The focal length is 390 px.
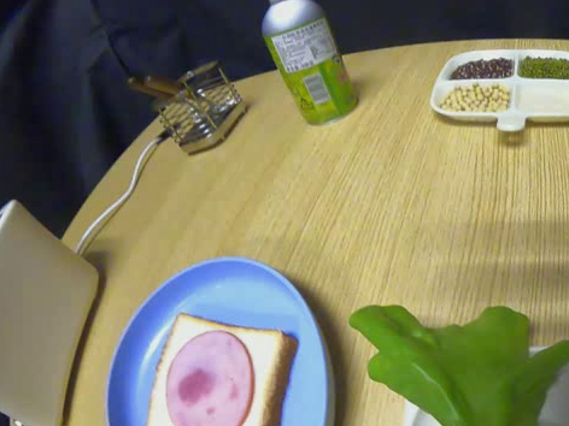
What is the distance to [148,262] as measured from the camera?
1.396ft

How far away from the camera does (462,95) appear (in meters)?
0.341

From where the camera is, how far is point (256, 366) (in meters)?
0.226

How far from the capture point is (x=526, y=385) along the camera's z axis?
0.120m

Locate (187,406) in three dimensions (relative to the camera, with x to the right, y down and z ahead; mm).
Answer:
(-77, 130, 227)

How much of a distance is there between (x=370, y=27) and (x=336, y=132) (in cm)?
35.5

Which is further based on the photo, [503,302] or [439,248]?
[439,248]

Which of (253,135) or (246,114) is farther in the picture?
(246,114)

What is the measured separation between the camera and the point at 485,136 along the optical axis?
0.304m

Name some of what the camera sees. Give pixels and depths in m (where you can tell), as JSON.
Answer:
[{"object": "round ham slice", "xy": [209, 385], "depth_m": 0.229}, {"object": "small wire rack", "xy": [199, 107]}]

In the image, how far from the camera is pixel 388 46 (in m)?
0.635

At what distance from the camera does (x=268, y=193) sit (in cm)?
39.4

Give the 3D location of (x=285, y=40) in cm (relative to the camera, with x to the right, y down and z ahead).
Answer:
(-2.2, -18.9, 35.8)

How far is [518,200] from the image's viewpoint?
0.240 metres

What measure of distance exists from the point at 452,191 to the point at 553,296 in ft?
0.405

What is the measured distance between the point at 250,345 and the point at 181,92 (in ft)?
1.200
